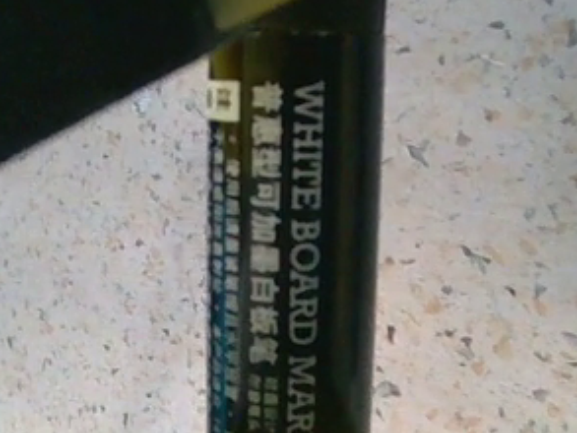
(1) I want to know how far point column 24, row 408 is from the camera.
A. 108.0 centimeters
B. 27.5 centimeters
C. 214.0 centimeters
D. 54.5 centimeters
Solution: B
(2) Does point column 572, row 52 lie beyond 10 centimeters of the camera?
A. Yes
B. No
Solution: A
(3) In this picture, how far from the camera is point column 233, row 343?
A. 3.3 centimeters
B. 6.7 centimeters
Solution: B
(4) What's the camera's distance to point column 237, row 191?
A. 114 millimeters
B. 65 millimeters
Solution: B
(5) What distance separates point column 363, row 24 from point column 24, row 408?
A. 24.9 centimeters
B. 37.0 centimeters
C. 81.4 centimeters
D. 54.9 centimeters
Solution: A
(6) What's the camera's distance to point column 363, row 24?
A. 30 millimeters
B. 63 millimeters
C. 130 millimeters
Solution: B
